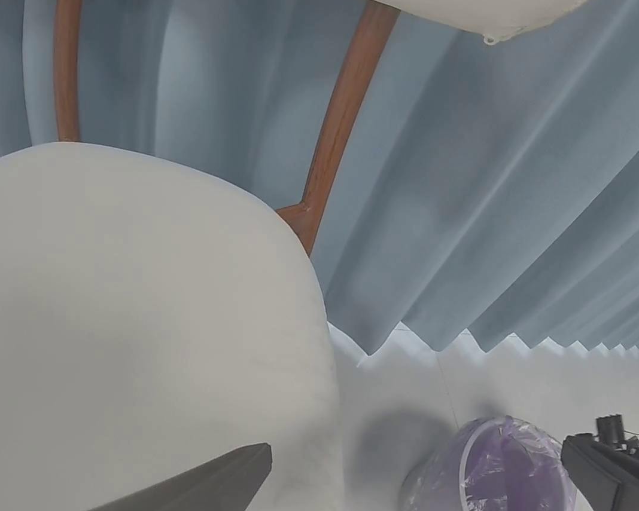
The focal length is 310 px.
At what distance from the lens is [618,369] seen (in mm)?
845

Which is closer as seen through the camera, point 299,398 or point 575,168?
point 299,398

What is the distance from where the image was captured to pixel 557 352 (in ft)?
2.745

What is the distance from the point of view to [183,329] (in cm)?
18.0

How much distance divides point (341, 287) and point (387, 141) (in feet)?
0.995

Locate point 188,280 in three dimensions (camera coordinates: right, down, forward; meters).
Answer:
(-0.086, 0.015, 0.204)

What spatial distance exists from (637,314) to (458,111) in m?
1.080

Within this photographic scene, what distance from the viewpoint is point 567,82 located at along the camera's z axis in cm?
24.7

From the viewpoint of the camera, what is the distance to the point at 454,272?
22.63 inches

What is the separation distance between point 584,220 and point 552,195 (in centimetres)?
17.2

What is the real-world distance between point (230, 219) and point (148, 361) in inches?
4.98

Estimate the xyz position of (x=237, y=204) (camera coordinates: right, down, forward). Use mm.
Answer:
(-70, -43, 268)

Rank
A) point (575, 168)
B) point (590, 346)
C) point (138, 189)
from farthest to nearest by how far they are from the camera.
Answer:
point (590, 346) → point (575, 168) → point (138, 189)

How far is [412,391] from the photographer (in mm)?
643

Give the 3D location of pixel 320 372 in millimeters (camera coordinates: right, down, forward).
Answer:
(-1, 72, 185)

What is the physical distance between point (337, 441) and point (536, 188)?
466 millimetres

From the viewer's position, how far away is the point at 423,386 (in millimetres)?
656

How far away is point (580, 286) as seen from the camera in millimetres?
608

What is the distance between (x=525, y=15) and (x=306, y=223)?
0.281m

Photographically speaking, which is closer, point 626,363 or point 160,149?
point 160,149

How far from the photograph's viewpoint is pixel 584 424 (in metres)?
0.638

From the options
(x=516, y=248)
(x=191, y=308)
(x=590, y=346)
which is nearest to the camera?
(x=191, y=308)

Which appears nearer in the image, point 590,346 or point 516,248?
point 516,248
